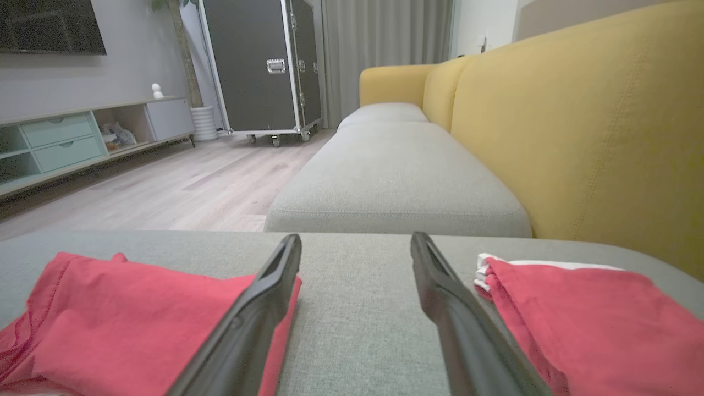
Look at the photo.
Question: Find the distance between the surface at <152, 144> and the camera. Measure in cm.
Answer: 219.9 cm.

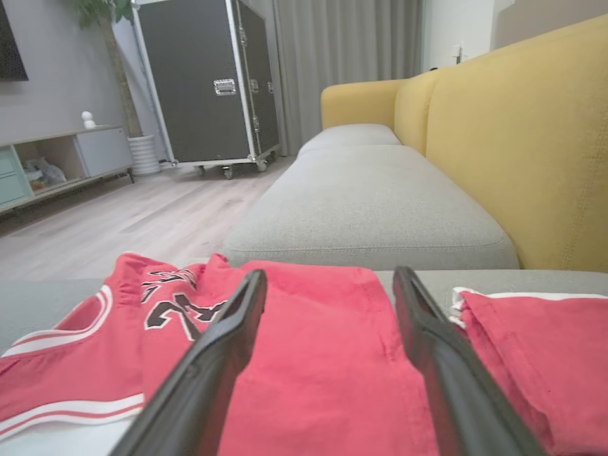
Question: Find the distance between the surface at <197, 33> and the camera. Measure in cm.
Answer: 228.2 cm.

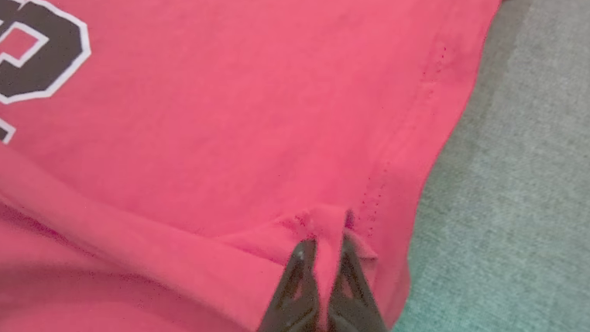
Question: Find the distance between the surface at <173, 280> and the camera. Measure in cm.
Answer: 10.1 cm.

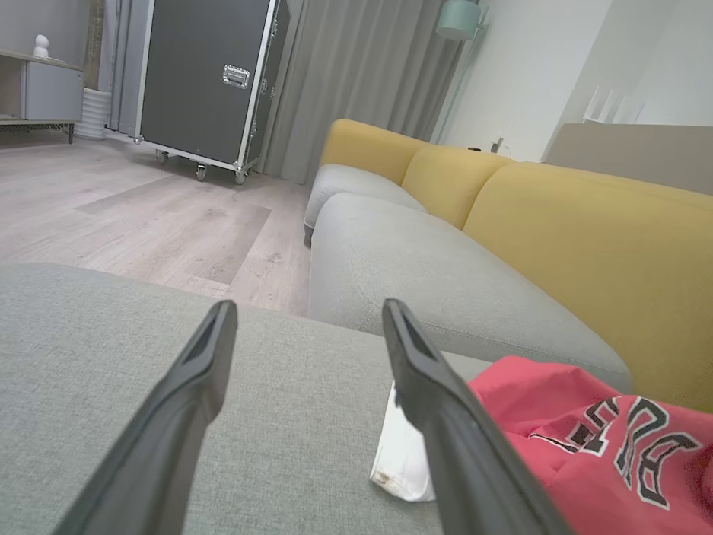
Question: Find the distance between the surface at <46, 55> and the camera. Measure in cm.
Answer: 200.8 cm.

